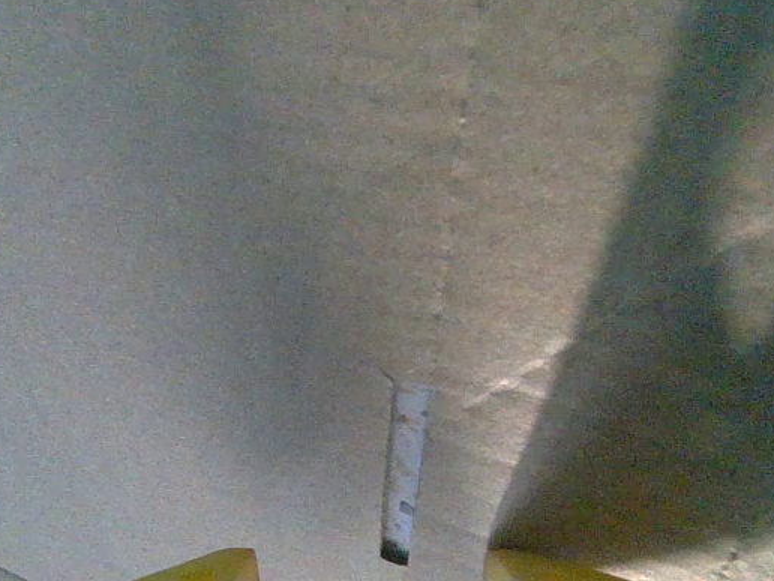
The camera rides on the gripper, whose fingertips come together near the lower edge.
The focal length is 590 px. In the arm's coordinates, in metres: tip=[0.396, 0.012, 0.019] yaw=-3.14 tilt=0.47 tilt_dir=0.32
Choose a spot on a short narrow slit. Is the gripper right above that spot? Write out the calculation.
Short narrow slit: pixel (404, 473)
Going straight down, the gripper lands at: (399, 530)
Offset right in the picture ≈ 0.001 m
Offset up in the picture ≈ 0.014 m
Picture right, in the arm's axes = (cos(yaw), sin(yaw)) = (cos(-3.14), sin(-3.14)) = (-1.000, -0.002)
Picture up, in the arm's axes = (-sin(yaw), cos(yaw)) = (0.002, -1.000)
Move = offset right · picture right + offset up · picture up = 0.001 · (-1.000, -0.002) + 0.014 · (0.002, -1.000) = (-0.001, -0.014) m
Target = tip + move = (0.396, 0.012) + (-0.001, -0.014) = (0.395, -0.002) m
Distance to move = √((-0.001)² + (-0.014)²) = 0.014 m
Lined up (within 0.02 m)? 0.014 < 0.02, so yes
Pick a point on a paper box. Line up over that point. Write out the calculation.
Paper box: pixel (183, 248)
Going straight down, the gripper lands at: (399, 530)
Offset right in the picture ≈ -0.035 m
Offset up in the picture ≈ 0.046 m
Picture right, in the arm's axes = (cos(yaw), sin(yaw)) = (cos(-3.14), sin(-3.14)) = (-1.000, -0.002)
Picture up, in the arm's axes = (-sin(yaw), cos(yaw)) = (0.002, -1.000)
Move = offset right · picture right + offset up · picture up = -0.035 · (-1.000, -0.002) + 0.046 · (0.002, -1.000) = (0.035, -0.046) m
Target = tip + move = (0.396, 0.012) + (0.035, -0.046) = (0.431, -0.034) m
Distance to move = √(0.035² + (-0.046)²) = 0.058 m
Lined up before the move (within 0.02 m)? 0.058 ≥ 0.02, so no
